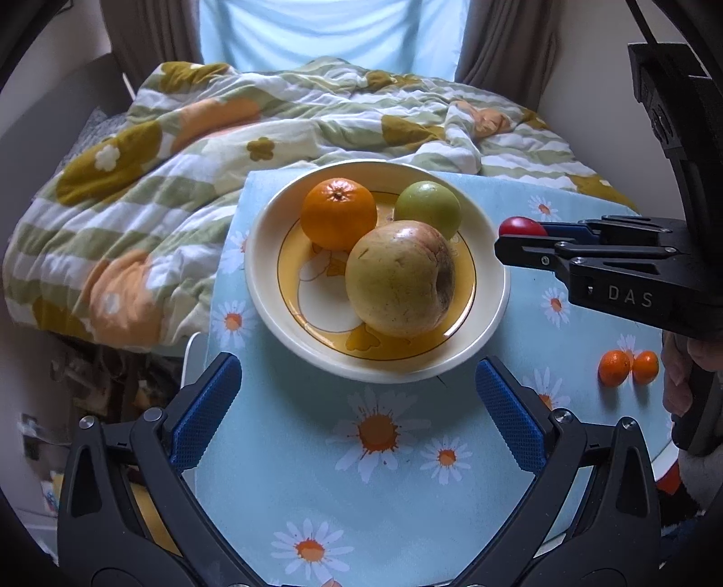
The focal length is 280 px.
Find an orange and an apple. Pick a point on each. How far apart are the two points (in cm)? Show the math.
Orange: at (337, 208), depth ≈ 19.0 cm
Apple: at (400, 267), depth ≈ 13.5 cm
Offset across the image ≈ 5.6 cm
Depth offset = 19.0 - 13.5 = 5.5 cm
Total distance = sqrt(offset across the image^2 + depth offset^2) = sqrt(5.6^2 + 5.5^2) = 7.8 cm
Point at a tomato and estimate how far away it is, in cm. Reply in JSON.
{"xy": [518, 225], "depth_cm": 15.4}
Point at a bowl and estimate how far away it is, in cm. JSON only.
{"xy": [297, 290], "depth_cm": 20.5}
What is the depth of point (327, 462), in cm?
14.9
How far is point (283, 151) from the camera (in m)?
0.578
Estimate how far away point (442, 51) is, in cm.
105.7
